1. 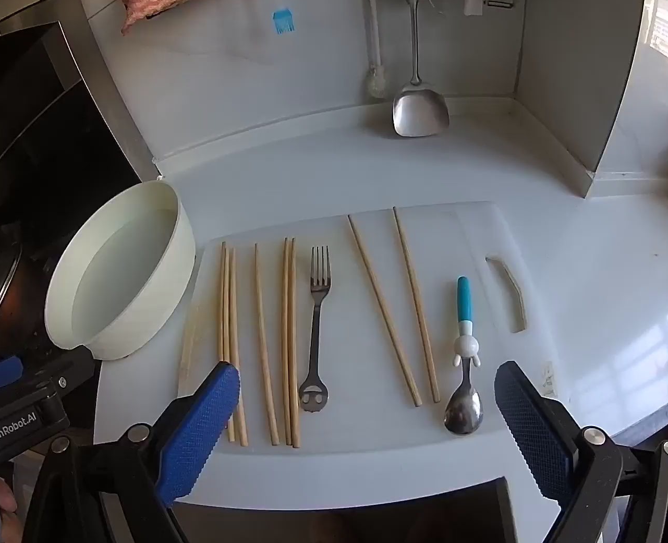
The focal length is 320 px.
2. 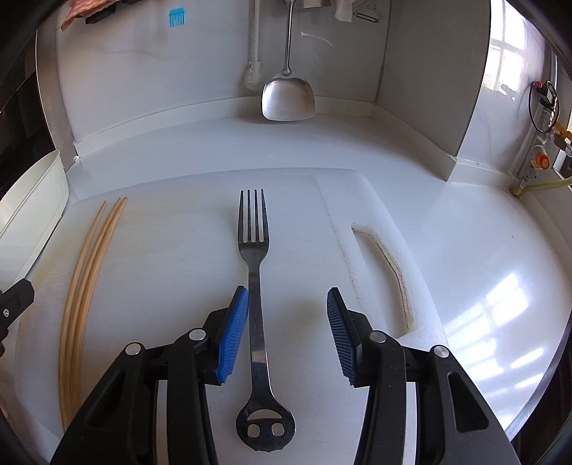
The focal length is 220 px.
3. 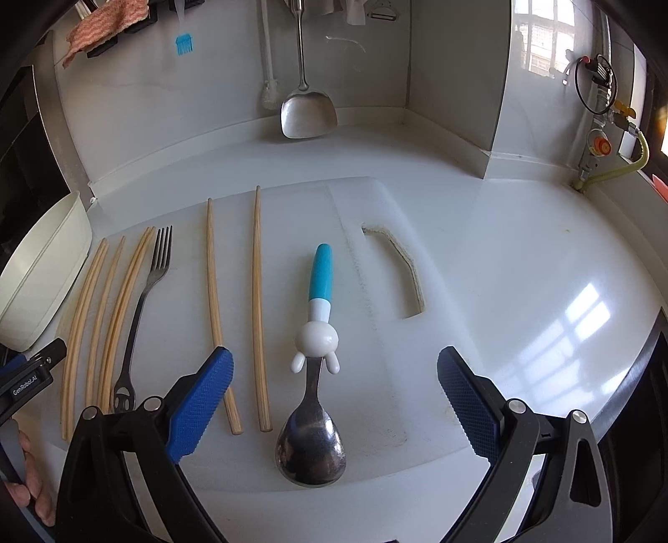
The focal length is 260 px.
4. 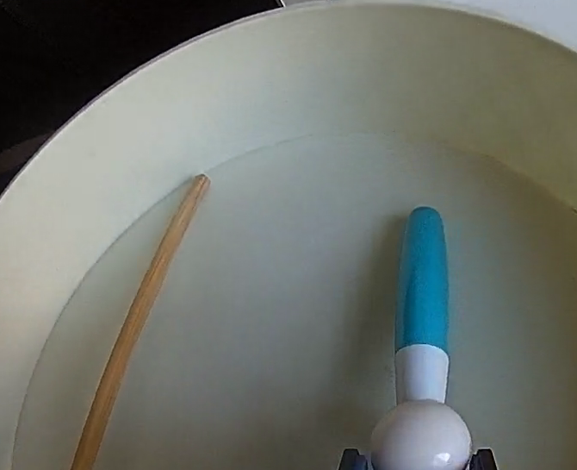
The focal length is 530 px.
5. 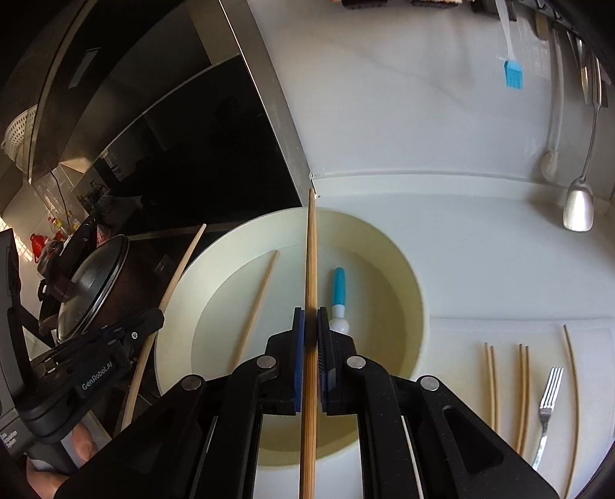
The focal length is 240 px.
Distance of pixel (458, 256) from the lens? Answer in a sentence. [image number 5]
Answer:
The depth is 0.274 meters.
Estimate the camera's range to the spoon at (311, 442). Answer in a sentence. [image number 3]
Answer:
The spoon at (311, 442) sits about 0.101 meters away.
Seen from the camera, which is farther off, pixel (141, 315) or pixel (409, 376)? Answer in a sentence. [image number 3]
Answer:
The more distant is pixel (141, 315).
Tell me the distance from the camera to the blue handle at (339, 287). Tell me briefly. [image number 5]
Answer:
0.258 meters, roughly.
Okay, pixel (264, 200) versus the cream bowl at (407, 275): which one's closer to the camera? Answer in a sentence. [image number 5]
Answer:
The closer one is the cream bowl at (407, 275).
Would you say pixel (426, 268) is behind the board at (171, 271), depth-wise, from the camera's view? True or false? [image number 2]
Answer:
True
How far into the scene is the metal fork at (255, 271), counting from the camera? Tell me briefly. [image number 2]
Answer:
Close to 0.141 meters.
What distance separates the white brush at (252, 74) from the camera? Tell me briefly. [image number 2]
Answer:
Approximately 0.329 meters.
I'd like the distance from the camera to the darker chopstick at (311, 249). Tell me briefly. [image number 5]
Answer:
Roughly 0.160 meters.
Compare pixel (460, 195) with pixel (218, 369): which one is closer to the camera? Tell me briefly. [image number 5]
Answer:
Pixel (218, 369).
